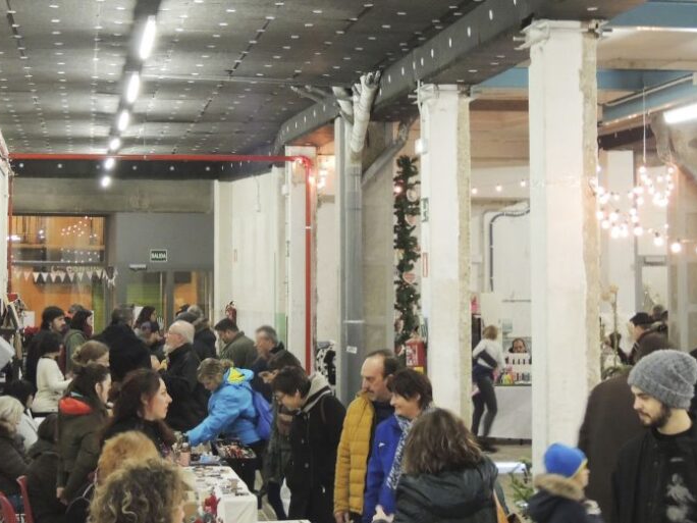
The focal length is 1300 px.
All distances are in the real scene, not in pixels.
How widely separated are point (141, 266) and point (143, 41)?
1475 centimetres

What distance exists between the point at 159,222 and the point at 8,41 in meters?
14.0

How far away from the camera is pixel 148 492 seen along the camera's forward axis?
3.44 m

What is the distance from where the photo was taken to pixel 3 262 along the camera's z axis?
2029 cm

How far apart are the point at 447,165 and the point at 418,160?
15.7 ft

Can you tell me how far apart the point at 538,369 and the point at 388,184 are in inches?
262

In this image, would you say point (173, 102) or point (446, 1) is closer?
point (446, 1)

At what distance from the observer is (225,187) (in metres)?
26.4

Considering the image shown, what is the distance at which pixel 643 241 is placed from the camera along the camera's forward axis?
22319mm

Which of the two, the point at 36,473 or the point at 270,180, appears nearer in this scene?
the point at 36,473

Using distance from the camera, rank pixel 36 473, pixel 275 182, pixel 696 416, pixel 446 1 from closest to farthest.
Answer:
pixel 696 416 → pixel 36 473 → pixel 446 1 → pixel 275 182

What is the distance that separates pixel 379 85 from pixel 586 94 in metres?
5.49

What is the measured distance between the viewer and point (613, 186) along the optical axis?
2153 centimetres

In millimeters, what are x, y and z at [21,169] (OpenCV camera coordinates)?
(-6367, -1788, 25186)

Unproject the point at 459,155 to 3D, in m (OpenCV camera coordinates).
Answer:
(1.08, -1.03, 12.64)

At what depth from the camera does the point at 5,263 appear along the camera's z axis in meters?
21.1

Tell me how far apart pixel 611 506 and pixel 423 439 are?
671mm

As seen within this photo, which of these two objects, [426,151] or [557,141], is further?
[426,151]

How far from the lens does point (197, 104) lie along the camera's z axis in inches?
683

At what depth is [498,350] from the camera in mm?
14690

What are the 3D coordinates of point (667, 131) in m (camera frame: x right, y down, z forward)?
(4.48, -1.83, 18.22)

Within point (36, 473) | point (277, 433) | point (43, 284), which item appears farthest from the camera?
point (43, 284)

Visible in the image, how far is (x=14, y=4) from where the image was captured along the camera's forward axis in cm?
1108
